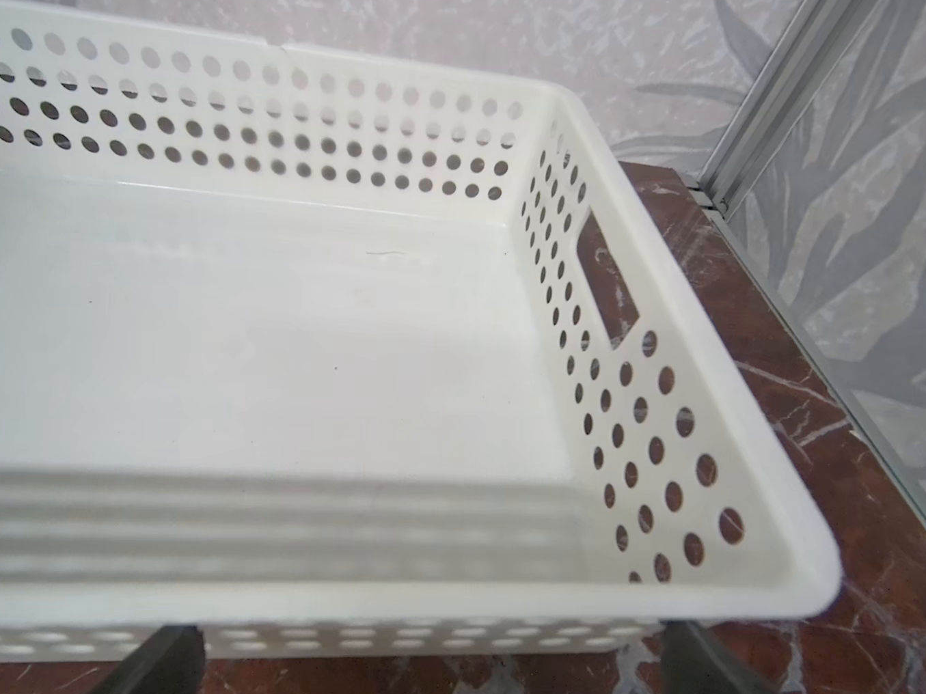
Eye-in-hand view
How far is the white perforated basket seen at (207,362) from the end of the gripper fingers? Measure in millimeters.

~154 mm.

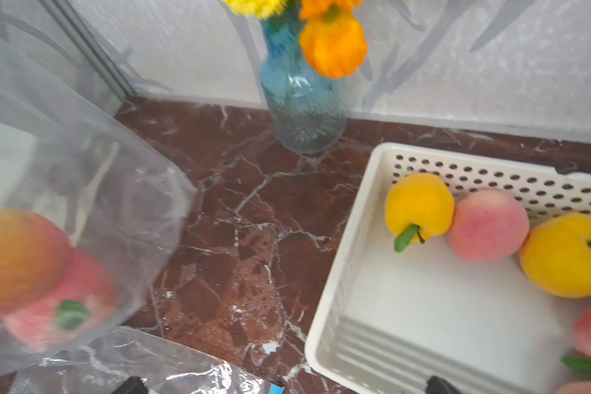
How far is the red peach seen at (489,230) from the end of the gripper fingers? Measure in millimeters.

~297 mm.

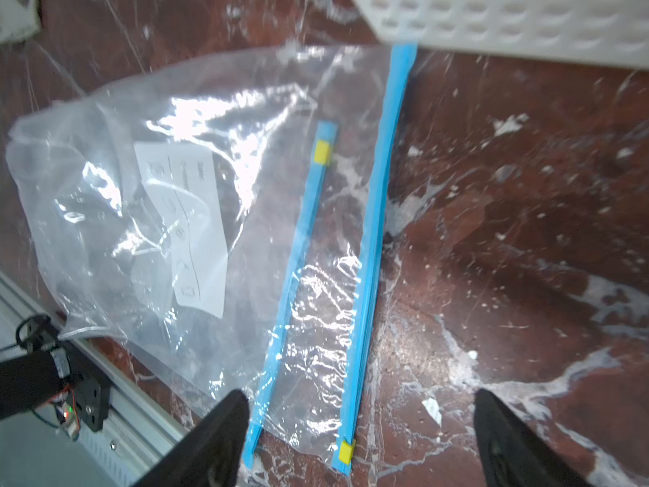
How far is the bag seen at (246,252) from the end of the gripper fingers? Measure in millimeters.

~167 mm.

